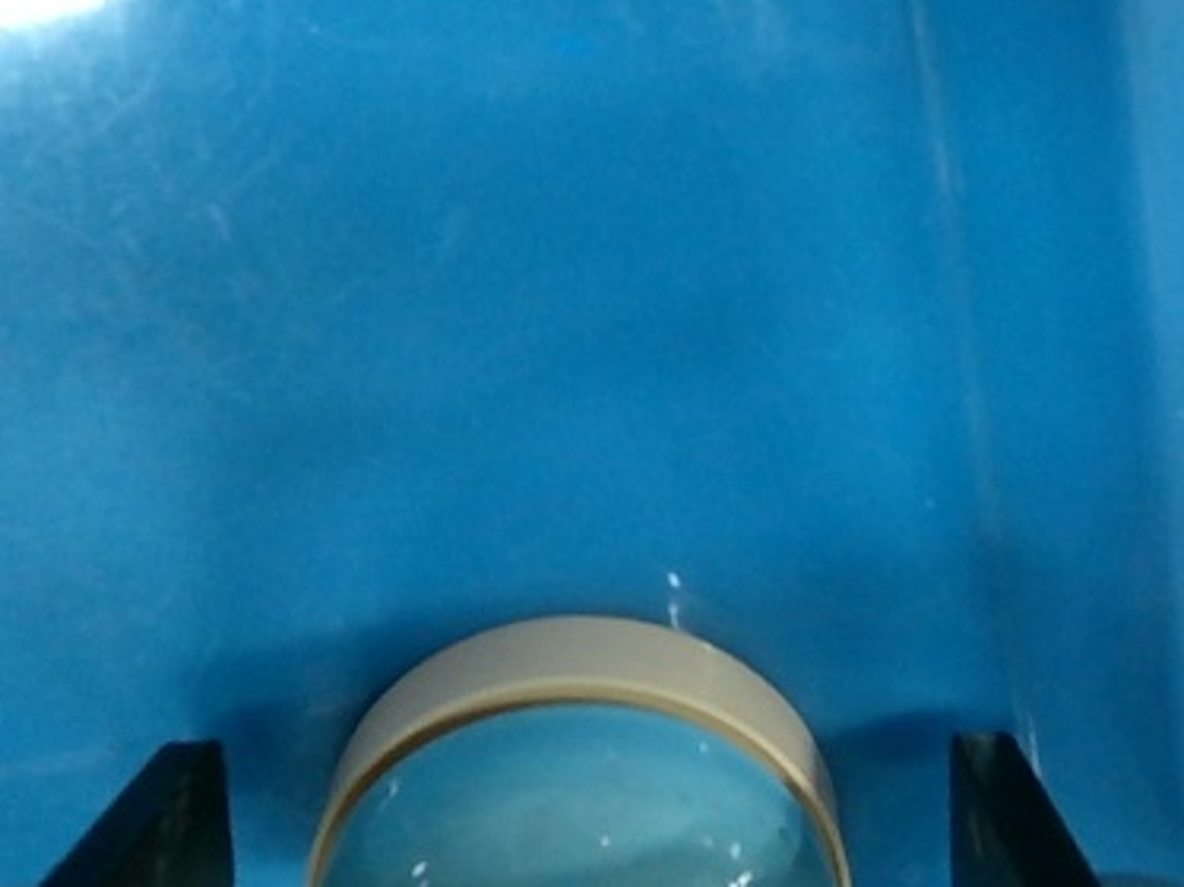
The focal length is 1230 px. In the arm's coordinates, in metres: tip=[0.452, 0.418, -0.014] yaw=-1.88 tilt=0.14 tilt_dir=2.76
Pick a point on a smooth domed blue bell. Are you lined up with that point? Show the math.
Smooth domed blue bell: at (577, 863)
Spot straight below the gripper: (588, 758)
Offset right in the picture ≈ 0.001 m
Offset up in the picture ≈ 0.013 m, after correcting for the viewing angle (in raw pixels, the point is below the landing spot)
Picture right, in the arm's axes = (cos(yaw), sin(yaw)) = (cos(-1.88), sin(-1.88)) = (-0.304, -0.953)
Picture up, in the arm's axes = (-sin(yaw), cos(yaw)) = (0.953, -0.304)
Move = offset right × picture right + offset up × picture up = 0.001 × (-0.304, -0.953) + 0.013 × (0.953, -0.304) = (0.012, -0.005) m
Goal = tip + move = (0.452, 0.418) + (0.012, -0.005) = (0.464, 0.413) m
Length of the move = √(0.012² + (-0.005)²) = 0.013 m
Lined up (within 0.02 m)? 0.013 < 0.02, so yes
